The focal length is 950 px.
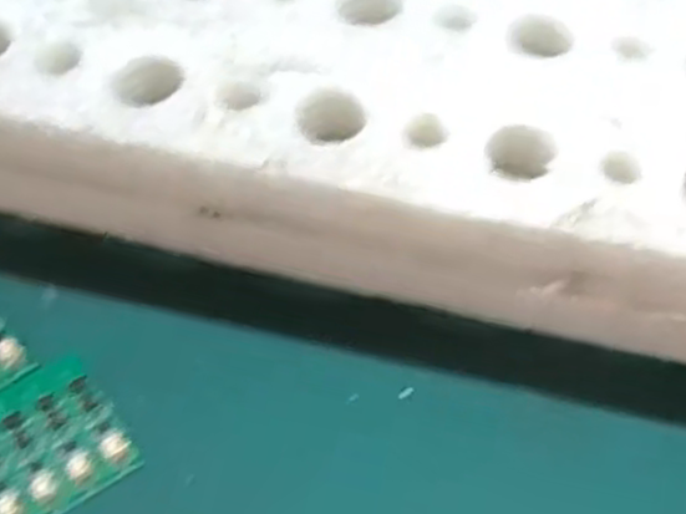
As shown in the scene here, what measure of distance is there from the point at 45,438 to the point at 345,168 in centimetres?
16.9

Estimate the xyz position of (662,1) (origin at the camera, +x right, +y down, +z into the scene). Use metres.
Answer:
(0.131, -0.104, 0.369)

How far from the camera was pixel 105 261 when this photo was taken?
589mm

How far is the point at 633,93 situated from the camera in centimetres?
35.0

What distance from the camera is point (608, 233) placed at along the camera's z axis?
1.020 feet

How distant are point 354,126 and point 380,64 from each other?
0.110ft

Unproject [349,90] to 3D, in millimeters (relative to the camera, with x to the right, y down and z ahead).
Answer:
(3, -63, 351)

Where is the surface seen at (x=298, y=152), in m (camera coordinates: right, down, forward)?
(-0.015, -0.038, 0.331)

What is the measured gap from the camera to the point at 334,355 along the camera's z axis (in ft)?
1.352

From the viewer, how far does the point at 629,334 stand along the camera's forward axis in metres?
0.348

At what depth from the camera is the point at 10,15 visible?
0.364 metres

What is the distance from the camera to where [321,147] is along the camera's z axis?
333 mm

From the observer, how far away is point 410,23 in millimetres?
369

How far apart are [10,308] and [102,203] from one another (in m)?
0.090

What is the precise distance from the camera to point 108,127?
1.114 ft
